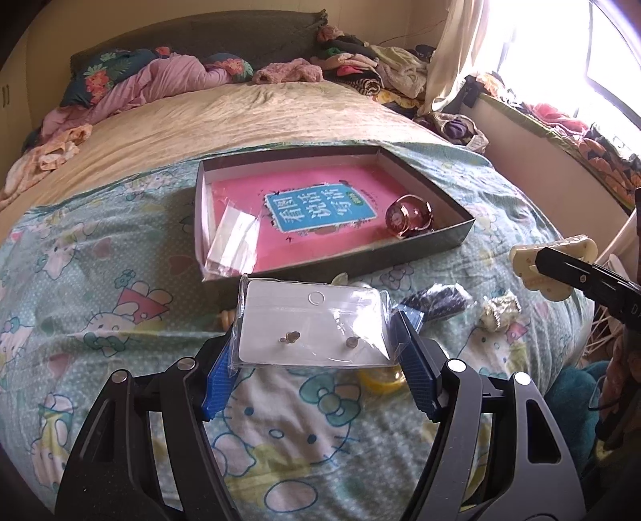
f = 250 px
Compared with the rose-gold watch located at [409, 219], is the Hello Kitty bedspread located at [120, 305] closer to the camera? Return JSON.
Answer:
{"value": true}
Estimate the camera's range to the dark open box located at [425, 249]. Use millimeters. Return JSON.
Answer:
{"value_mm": 245}
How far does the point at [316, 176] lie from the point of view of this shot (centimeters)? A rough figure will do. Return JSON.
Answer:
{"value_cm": 35}
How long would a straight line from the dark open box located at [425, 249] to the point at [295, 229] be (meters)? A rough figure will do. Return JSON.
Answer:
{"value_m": 0.14}
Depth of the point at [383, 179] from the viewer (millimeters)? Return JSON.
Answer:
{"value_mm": 374}
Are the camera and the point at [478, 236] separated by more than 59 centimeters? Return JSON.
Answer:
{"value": false}
